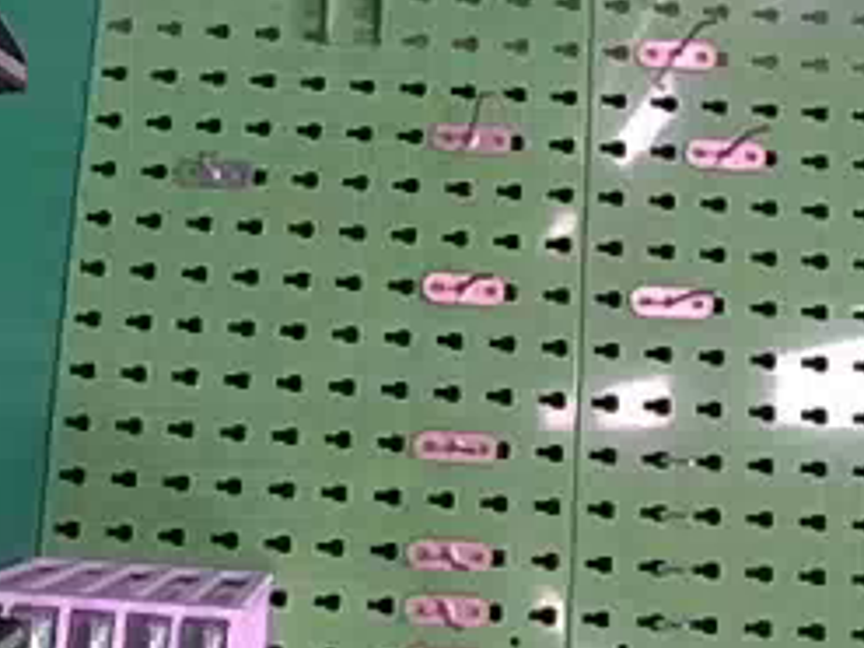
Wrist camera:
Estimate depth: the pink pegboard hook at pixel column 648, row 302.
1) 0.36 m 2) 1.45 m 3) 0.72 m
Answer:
3
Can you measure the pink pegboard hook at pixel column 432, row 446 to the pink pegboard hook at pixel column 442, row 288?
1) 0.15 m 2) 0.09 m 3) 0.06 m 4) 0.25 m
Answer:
1
